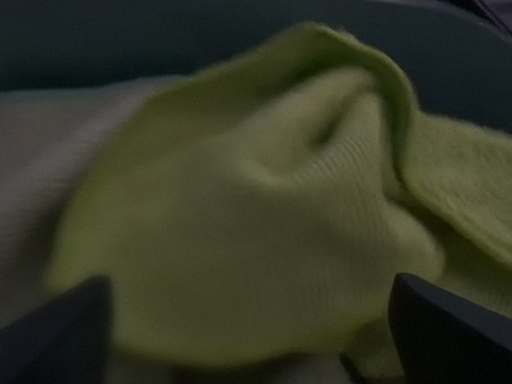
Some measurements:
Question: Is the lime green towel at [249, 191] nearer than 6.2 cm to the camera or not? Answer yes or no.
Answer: No

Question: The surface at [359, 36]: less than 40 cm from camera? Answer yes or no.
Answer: Yes

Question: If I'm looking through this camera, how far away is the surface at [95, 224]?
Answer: 12.9 cm

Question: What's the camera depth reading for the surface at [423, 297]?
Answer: 9.4 cm

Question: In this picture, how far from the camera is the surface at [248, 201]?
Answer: 12.2 cm

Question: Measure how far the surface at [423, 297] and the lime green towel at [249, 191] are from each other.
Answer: 4.8 cm

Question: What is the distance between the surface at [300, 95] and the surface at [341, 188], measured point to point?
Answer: 3.1 cm

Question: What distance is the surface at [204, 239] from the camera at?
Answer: 12.4 cm

